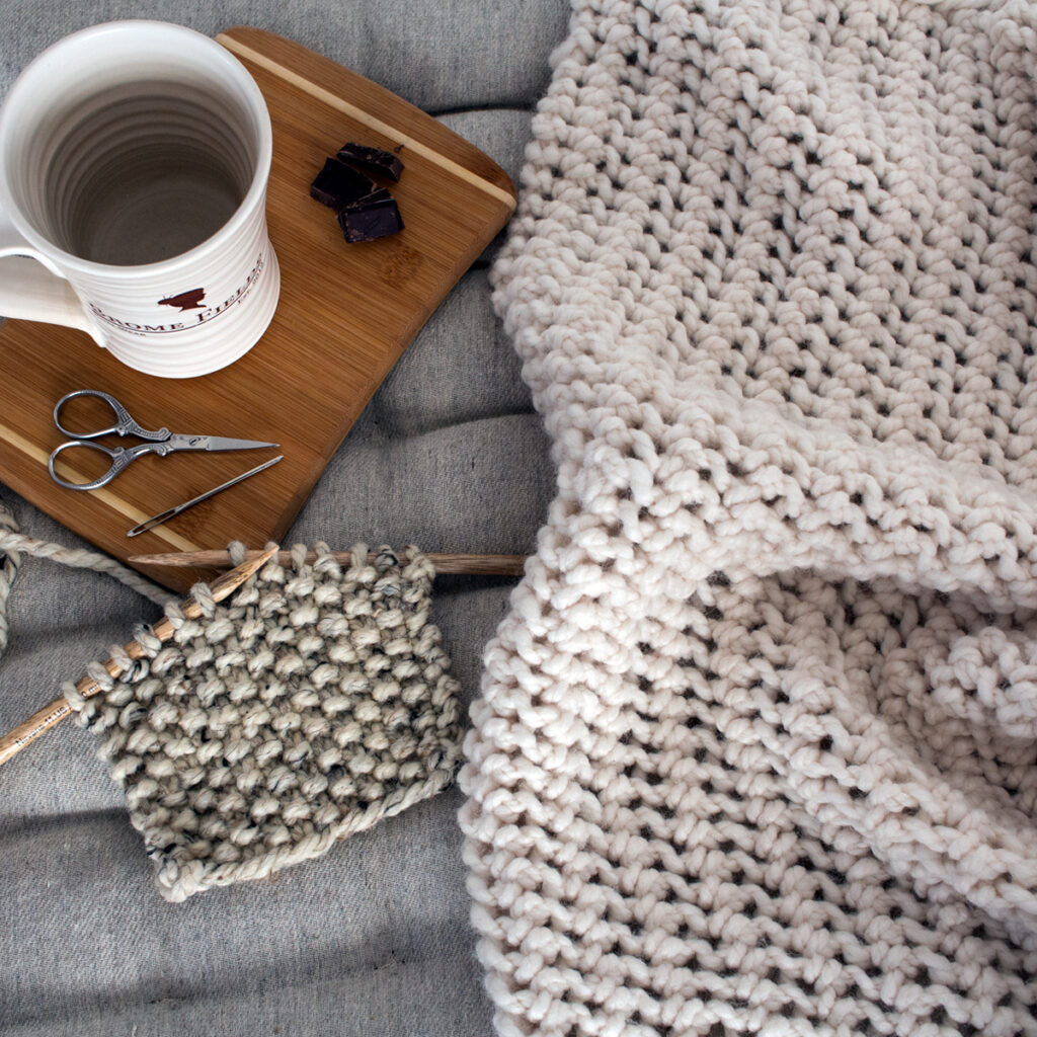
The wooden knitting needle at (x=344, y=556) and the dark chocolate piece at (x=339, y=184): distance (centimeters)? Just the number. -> 17.2
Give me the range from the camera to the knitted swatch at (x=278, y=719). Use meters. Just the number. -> 0.612
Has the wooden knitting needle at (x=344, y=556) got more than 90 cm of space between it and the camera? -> no
